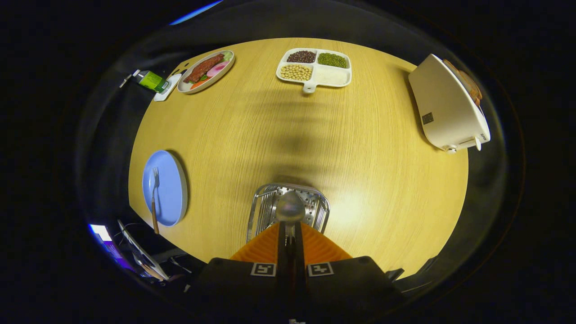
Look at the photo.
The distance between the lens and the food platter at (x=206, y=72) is 283 millimeters.
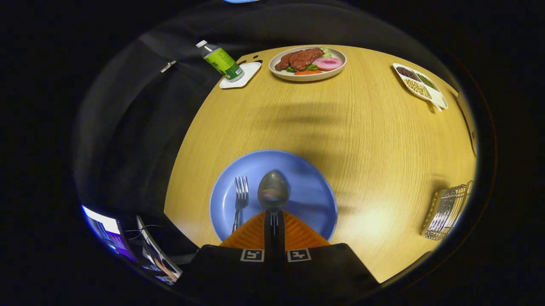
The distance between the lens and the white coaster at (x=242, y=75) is 367 millimeters.
